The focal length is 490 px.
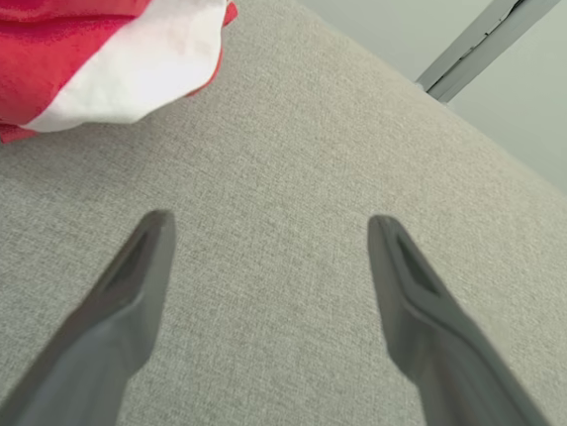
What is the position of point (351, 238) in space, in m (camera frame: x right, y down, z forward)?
(0.037, 0.014, 0.268)

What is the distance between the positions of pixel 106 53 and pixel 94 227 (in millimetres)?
69

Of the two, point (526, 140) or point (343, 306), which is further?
point (526, 140)

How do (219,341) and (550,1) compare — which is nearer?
(219,341)

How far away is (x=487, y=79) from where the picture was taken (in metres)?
0.842

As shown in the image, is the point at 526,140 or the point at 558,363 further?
the point at 526,140

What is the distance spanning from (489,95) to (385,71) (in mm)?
493

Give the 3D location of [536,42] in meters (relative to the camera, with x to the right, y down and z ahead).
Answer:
(0.411, -0.278, 0.792)

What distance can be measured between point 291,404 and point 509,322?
17.4 cm

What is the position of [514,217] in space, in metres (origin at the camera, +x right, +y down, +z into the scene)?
(0.187, 0.003, 0.401)

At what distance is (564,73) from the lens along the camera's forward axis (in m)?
0.817

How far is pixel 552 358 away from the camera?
1.023 ft

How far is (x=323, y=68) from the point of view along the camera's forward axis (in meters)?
0.368

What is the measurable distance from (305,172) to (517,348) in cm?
16.6

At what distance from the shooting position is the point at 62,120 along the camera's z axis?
0.156 metres

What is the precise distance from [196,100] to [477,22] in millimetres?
684

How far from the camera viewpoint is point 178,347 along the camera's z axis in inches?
7.27

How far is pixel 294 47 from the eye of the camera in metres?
0.361

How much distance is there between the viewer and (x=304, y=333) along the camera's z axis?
218 millimetres

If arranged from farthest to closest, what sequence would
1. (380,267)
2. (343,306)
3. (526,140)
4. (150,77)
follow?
(526,140), (343,306), (150,77), (380,267)

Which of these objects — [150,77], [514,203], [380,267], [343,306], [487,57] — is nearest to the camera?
[380,267]

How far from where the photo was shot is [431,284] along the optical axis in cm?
8.5
